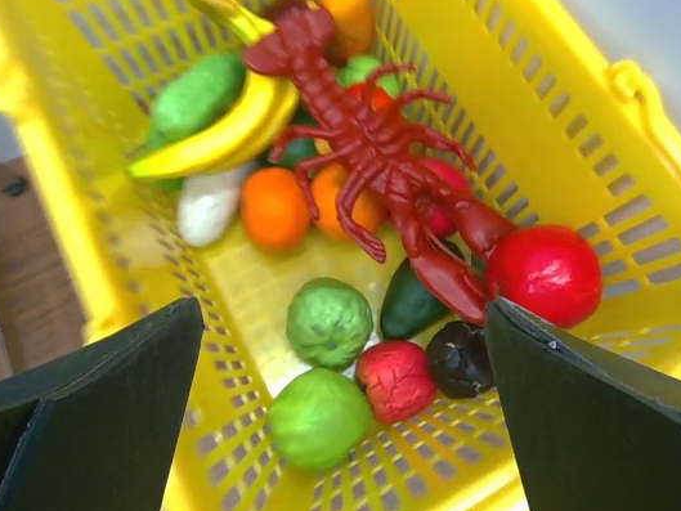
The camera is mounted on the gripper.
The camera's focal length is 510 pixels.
If I drew a straight line from the point at (218,263) to the yellow plastic lattice basket at (541,85), how long would it be?
approx. 31.7cm
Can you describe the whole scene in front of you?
Your two dark gripper fingers are over a yellow basket with slotted sides. Inside are a red lobster figure, bananas, orange fruits, and various green, red and dark produce-like items. A brown wood-like surface shows outside the basket on the left.
For my depth test, please say which of the point at (218,263) and the point at (394,395) is the farther object.
the point at (218,263)
Let me know the depth of the yellow plastic lattice basket at (541,85).
approx. 33.2cm
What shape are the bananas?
They are long and curved, narrowing toward the tips.
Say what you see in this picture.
A yellow plastic basket holds a red toy lobster and an assortment of fruits and vegetables, with two dark gripper fingers reaching in from the bottom.
